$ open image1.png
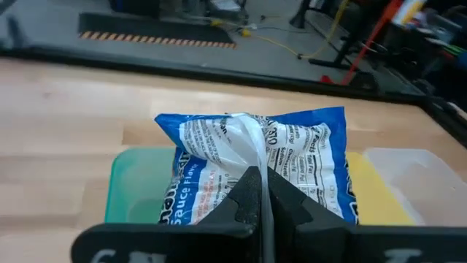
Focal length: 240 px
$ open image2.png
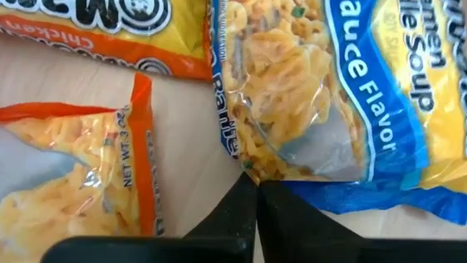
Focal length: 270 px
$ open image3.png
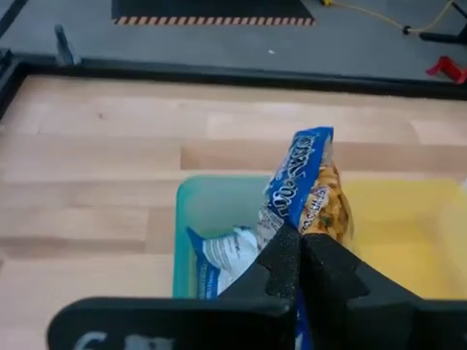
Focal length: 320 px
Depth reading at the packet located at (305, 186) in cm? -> ~10.9 cm
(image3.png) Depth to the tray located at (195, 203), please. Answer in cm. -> ~25.5 cm
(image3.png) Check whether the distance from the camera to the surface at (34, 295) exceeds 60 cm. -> no
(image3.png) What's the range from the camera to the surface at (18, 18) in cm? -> ~207.7 cm
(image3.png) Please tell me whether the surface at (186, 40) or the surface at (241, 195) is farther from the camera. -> the surface at (186, 40)
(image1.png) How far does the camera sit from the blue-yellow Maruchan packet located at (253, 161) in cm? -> ~11.5 cm
